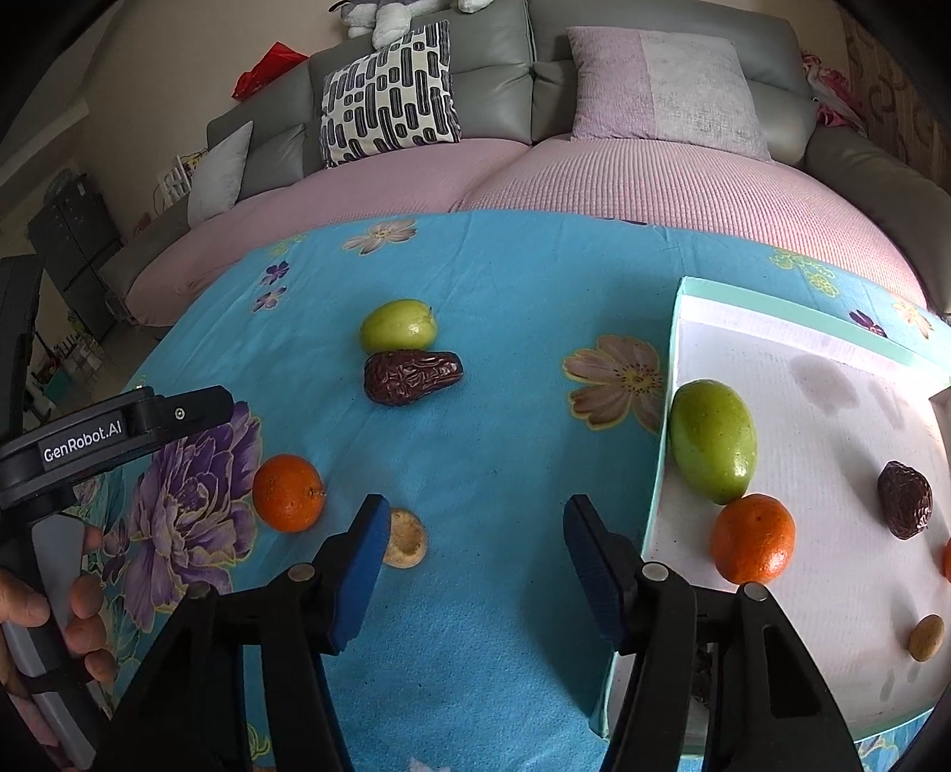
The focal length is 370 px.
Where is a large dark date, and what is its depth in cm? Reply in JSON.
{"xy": [397, 379], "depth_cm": 19.1}
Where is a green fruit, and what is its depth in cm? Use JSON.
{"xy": [711, 432], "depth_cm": 11.8}
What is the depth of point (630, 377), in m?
0.19
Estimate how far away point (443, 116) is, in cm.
63.5
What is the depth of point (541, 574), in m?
0.13
